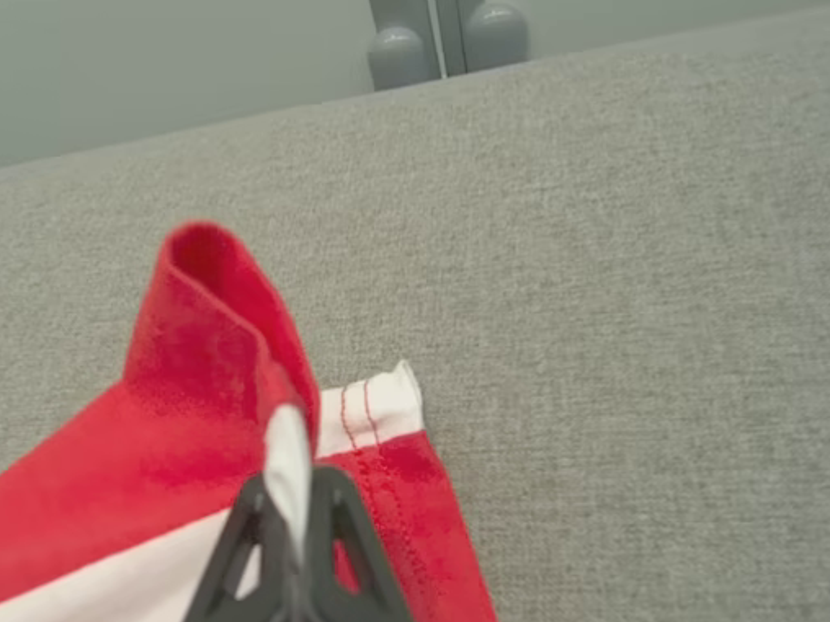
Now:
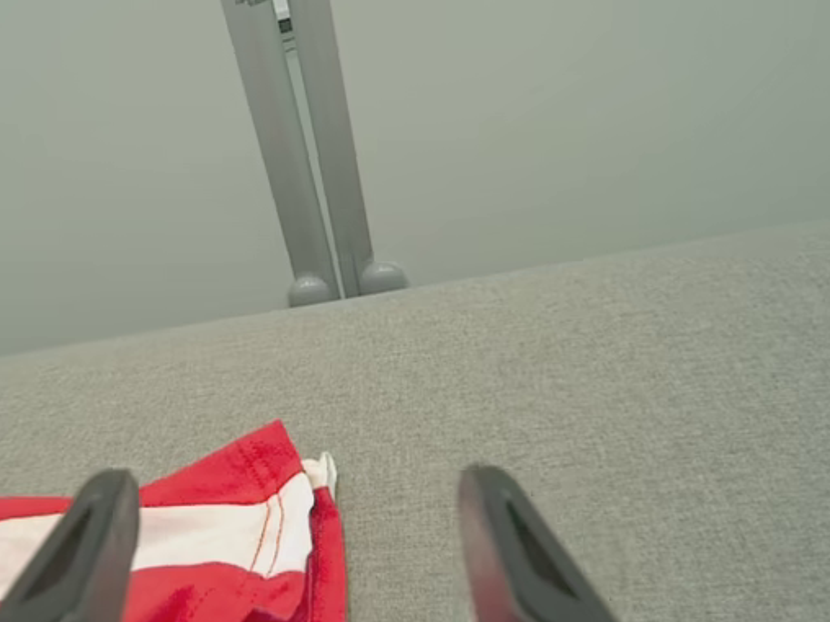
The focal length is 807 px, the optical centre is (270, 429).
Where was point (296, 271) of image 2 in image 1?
[379, 21]
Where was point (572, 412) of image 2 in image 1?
out of view
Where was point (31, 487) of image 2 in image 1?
out of view
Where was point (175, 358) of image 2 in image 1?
[204, 189]
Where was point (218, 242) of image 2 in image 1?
out of view
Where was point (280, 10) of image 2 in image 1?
out of view
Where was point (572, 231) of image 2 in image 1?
out of view
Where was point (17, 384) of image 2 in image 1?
out of view
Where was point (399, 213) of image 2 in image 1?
out of view
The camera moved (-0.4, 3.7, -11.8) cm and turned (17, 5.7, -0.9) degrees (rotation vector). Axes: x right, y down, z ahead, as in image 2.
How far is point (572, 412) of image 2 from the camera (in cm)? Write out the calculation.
In image 1: out of view, so can't triangulate
Estimated depth ~ 30.0 cm
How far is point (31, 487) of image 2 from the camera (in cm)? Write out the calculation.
In image 1: out of view, so can't triangulate
Estimated depth ~ 33.7 cm
